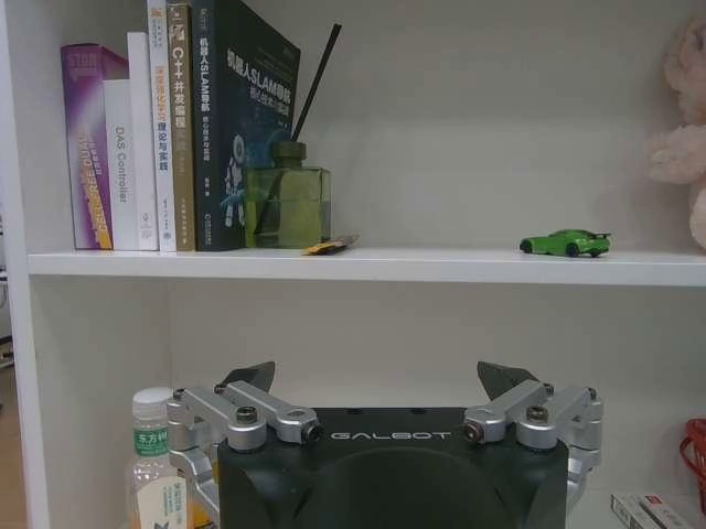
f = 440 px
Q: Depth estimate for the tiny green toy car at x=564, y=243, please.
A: The distance from the camera to the tiny green toy car at x=564, y=243 comes out to 392 mm.
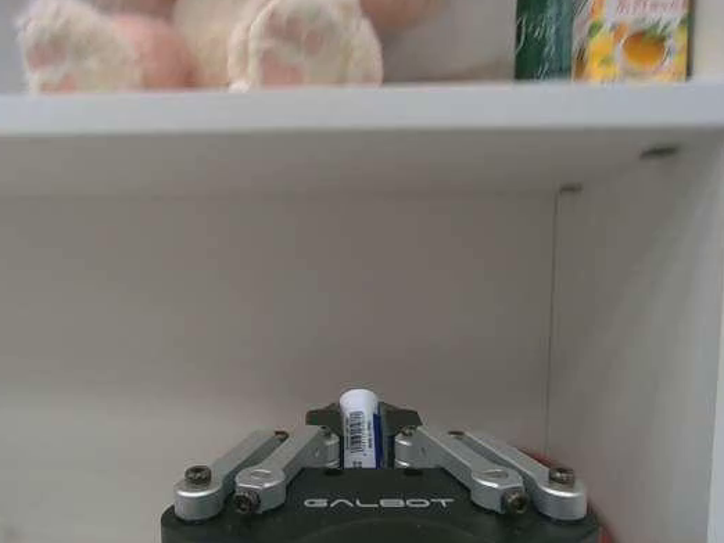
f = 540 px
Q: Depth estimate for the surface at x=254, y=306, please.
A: The distance from the camera to the surface at x=254, y=306 comes out to 478 mm.
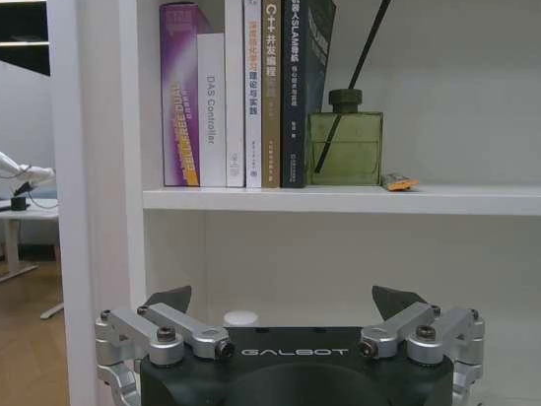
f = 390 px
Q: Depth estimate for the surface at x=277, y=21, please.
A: The distance from the camera to the surface at x=277, y=21 comes out to 406 mm.
